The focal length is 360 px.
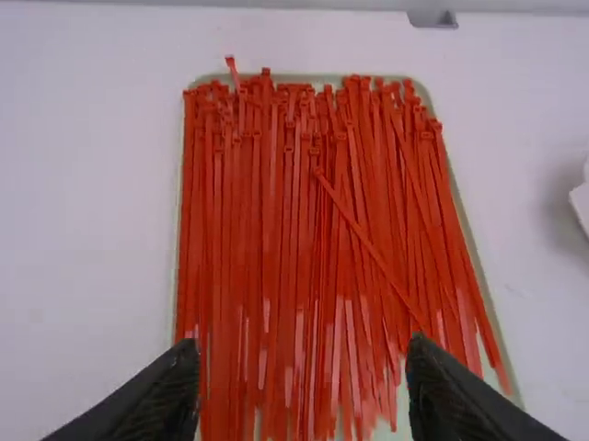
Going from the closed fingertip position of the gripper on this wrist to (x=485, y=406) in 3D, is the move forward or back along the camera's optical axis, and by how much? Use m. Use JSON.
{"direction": "back", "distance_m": 0.036}

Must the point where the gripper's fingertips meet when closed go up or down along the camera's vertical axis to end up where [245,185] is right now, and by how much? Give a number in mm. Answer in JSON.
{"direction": "up", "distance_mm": 70}

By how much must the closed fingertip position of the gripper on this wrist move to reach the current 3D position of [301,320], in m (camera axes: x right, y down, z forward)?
(-0.001, 0.042, 0.189)

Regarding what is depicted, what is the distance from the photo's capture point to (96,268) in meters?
0.292

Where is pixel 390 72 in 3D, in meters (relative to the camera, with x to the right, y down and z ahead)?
(0.104, -0.180, 0.422)

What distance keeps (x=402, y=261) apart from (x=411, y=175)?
0.089 meters

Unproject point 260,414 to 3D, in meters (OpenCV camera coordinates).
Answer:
(-0.030, 0.138, 0.259)

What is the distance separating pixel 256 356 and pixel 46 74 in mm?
358

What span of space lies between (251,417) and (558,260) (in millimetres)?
309

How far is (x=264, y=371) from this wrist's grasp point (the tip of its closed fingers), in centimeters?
19.2

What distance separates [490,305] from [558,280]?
0.258 ft

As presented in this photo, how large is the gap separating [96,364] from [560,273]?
15.87 inches

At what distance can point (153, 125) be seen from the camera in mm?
356

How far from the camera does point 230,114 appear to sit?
35.4cm

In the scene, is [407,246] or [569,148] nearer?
[407,246]

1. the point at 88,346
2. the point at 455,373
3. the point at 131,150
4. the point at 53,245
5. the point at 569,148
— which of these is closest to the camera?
the point at 455,373

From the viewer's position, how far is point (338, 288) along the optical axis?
0.296 meters

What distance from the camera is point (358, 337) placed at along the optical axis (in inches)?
11.16

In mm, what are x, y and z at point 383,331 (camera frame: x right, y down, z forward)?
(65, 87, 289)

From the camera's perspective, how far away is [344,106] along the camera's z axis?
37.8 centimetres

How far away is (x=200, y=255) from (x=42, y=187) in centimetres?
15.8

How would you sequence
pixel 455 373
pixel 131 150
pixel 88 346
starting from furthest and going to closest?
1. pixel 131 150
2. pixel 88 346
3. pixel 455 373

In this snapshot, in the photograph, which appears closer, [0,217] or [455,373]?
[455,373]

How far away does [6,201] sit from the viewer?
0.308m

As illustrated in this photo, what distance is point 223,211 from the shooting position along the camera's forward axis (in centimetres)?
31.7

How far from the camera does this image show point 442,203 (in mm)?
342

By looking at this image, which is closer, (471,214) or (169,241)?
(169,241)
